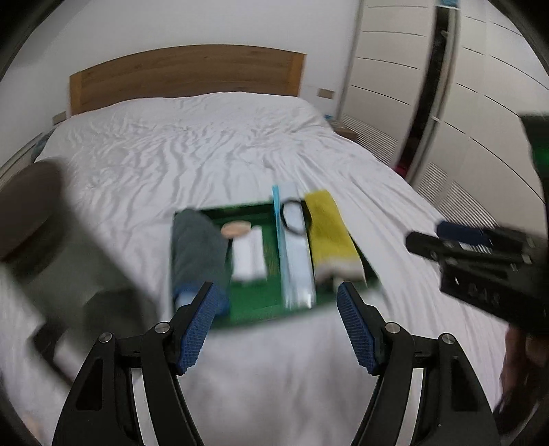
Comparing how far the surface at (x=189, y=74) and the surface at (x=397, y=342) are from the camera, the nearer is the surface at (x=397, y=342).
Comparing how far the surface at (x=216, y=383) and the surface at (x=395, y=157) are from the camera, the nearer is the surface at (x=216, y=383).
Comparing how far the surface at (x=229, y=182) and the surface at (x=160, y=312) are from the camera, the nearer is the surface at (x=160, y=312).
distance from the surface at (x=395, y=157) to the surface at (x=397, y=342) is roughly 115.4 cm
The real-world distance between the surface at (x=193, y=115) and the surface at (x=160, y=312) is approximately 86.3 cm.
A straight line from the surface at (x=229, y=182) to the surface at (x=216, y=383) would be 40.3 cm long.
